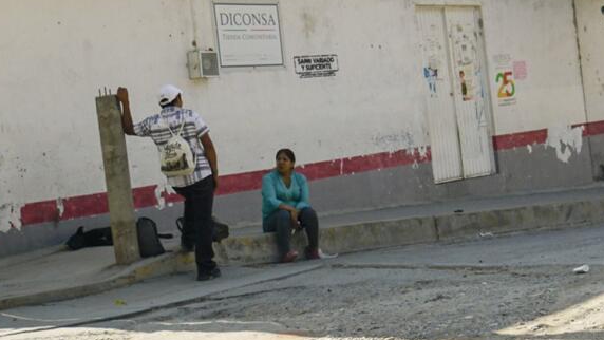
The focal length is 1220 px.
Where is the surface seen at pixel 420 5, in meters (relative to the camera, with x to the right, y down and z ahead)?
(1.74, -2.41, 17.77)

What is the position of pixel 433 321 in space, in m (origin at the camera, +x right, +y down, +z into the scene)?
(0.86, 0.99, 7.99)

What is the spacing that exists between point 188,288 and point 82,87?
3999 millimetres

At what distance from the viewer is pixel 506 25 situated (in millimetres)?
19234

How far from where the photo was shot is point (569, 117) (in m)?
20.4

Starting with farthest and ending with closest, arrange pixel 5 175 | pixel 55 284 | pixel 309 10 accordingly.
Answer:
1. pixel 309 10
2. pixel 5 175
3. pixel 55 284

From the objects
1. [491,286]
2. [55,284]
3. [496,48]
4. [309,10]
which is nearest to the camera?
[491,286]

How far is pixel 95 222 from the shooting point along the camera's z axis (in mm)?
13677

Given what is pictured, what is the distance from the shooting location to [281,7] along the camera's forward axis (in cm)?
1574

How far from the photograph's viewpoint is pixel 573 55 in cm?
2054

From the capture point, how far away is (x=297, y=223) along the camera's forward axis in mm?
12192

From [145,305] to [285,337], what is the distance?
81.2 inches

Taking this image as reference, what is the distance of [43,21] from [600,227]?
7.15 m

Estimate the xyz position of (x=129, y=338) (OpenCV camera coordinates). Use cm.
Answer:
(-115, 112, 829)

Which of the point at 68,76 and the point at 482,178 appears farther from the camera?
the point at 482,178

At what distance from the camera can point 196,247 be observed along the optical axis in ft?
35.8

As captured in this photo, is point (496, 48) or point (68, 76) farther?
point (496, 48)

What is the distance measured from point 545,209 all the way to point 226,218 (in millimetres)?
4334

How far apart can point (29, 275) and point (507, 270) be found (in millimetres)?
4669

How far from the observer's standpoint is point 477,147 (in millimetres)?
18635

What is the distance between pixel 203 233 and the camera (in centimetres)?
1091

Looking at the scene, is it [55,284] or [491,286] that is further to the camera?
[55,284]

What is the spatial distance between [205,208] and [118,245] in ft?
3.10
